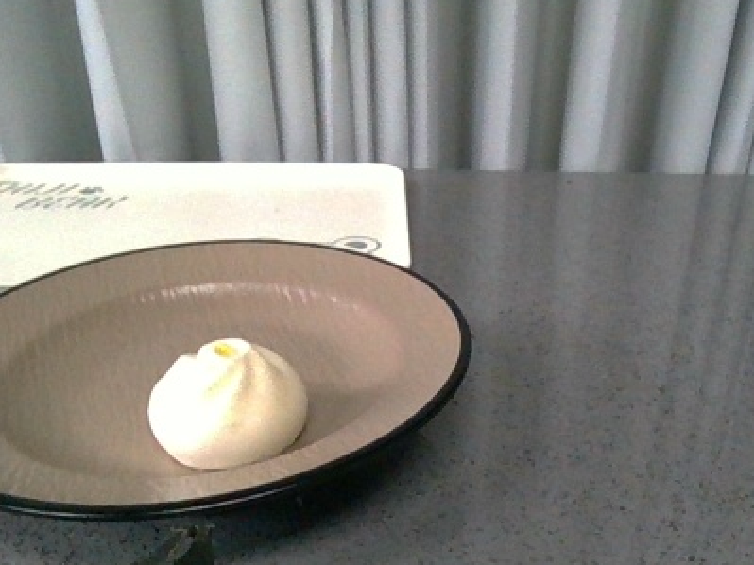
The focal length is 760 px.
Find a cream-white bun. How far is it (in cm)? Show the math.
Position in the image: (227, 405)
Endpoints: (151, 430), (302, 379)
Size in pixels = √((302 − 151)² + (430 − 379)²) = 159 px
Actual size ≈ 5.7 cm
Distance = focal length × actual size ÷ size in pixels = 760 × 5.7 ÷ 159 = 27.2 cm
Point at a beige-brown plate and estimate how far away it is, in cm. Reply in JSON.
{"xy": [44, 380], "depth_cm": 31.3}
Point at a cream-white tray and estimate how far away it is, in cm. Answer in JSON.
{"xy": [119, 208], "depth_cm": 59.0}
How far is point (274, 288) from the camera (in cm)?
38.1
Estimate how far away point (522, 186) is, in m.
0.68
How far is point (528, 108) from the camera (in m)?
0.71
